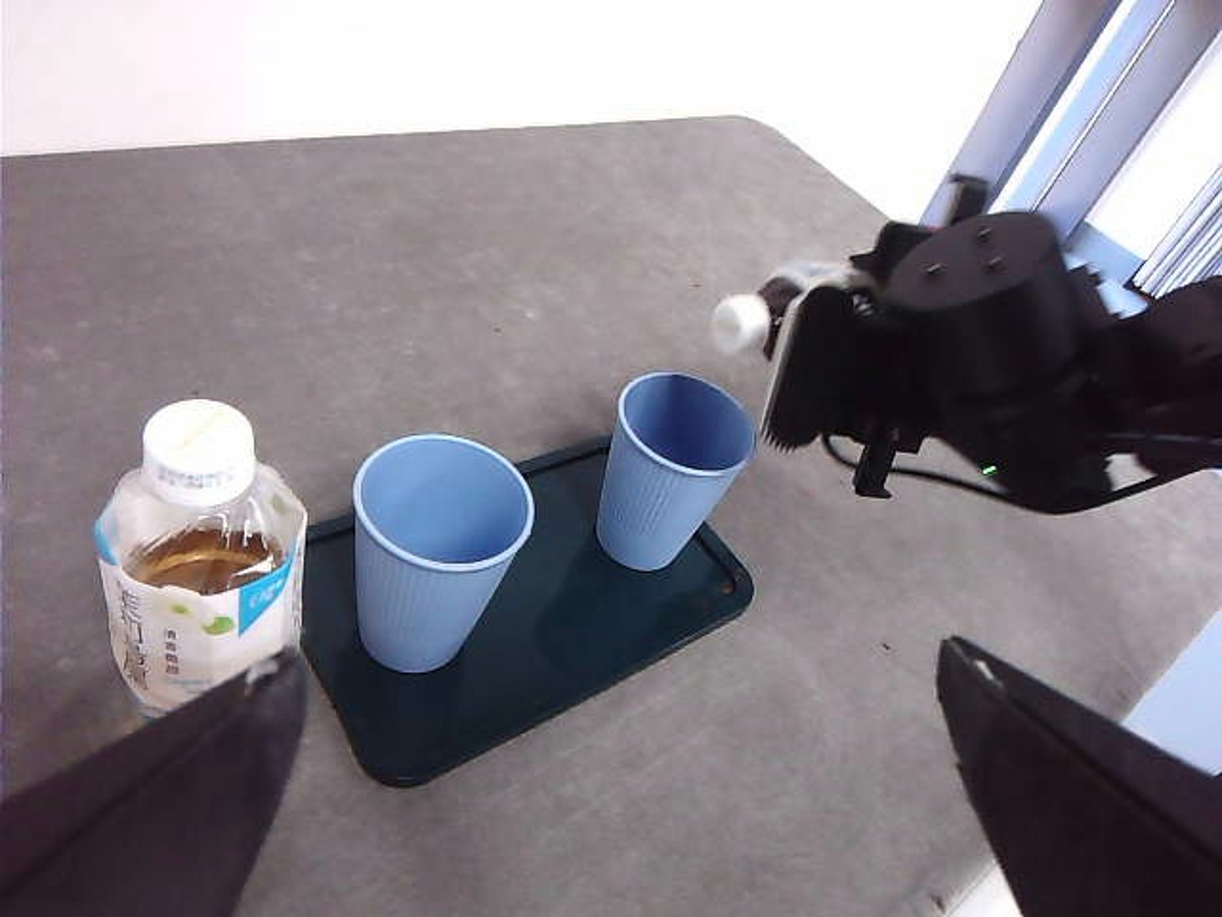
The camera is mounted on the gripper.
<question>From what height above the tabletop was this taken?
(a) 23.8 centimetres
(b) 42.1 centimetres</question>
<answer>b</answer>
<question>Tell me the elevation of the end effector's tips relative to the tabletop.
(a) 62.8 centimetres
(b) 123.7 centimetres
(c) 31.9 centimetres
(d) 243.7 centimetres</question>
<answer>c</answer>
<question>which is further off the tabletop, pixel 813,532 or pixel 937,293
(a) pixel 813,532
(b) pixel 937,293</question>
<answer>b</answer>
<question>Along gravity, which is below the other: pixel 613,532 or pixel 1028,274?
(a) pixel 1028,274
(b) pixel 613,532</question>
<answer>b</answer>
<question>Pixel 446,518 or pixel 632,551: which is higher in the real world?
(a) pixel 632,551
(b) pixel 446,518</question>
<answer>b</answer>
